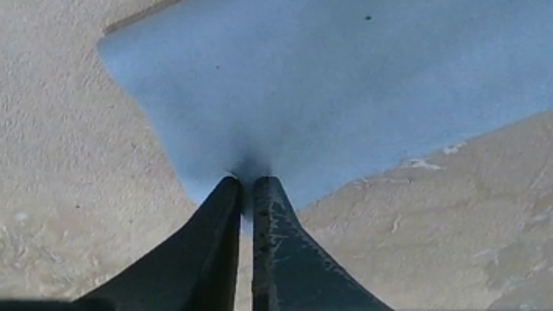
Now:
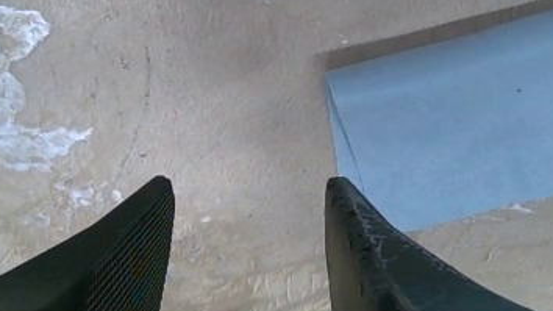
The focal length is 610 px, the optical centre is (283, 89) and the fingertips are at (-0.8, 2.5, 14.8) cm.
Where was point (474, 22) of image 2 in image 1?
out of view
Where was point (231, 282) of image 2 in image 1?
[76, 285]
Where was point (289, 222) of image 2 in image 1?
[130, 209]
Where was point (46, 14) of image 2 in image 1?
out of view
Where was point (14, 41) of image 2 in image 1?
out of view
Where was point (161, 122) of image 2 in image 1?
out of view
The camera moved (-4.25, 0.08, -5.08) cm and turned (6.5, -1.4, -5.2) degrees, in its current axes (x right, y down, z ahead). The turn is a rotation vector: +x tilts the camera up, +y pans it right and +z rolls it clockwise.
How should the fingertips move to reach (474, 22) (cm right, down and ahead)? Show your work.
Match in image 1: out of view, so can't triangulate
Depth ≈ 18.2 cm
Right of the camera = (x − centre x) × depth ÷ focal length = (474 − 283) × 18.2 ÷ 610 = 5.7 cm
Down from the camera = (y − centre y) × depth ÷ focal length = (22 − 89) × 18.2 ÷ 610 = -2.0 cm
From the fingertips = (right, down, depth) − fingertips = (5.7, -2.0, 18.2) − (-0.8, 2.5, 14.8) = (6.5, -4.5, 3.4) cm
Between the fingers? no
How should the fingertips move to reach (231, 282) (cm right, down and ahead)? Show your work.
Match in image 1: (76, 285)
Lens distortion: small
Corrected for the turn = (76, 285) rotated by (-6.5, 1.4, 5.2) degrees = (63, 342)
Shift in x = 63 − 231 = -168 px
Pixels from centre = 63 − 283 = -220 px
Depth = (focal length × move right − pixels from centre × move ahead) ÷ shift = (610 × (-4.25) − (-220) × (-5.08)) ÷ (-168) = (-2592.5 − 1117.6) ÷ (-168) = -3710.1 ÷ (-168) = 22.1 cm
Right of the camera = (x − centre x) × depth ÷ focal length = (231 − 283) × 22.1 ÷ 610 = -1.9 cm
Down from the camera = (y − centre y) × depth ÷ focal length = (282 − 89) × 22.1 ÷ 610 = 7.0 cm
From the fingertips = (right, down, depth) − fingertips = (-1.9, 7.0, 22.1) − (-0.8, 2.5, 14.8) = (-1.1, 4.5, 7.3) cm
Between the fingers? no
